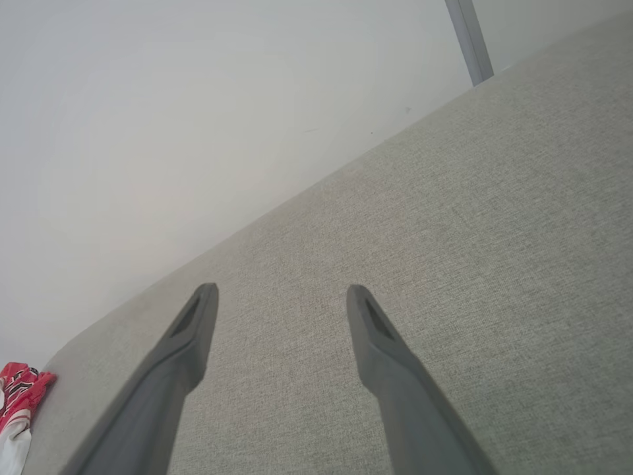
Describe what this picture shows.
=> Two grey gripper fingers are held over a mostly bare grey fabric surface, with a pale wall behind it and a red and white cloth-like item partly visible at the left edge.
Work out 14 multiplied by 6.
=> 84
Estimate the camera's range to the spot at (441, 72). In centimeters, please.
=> 51.9
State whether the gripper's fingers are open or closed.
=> The gripper's fingers are open, with a gap between them.
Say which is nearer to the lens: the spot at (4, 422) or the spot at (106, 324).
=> spot at (4, 422)
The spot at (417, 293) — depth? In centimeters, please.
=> 21.5
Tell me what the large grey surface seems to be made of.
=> It seems to be covered in a woven grey fabric.
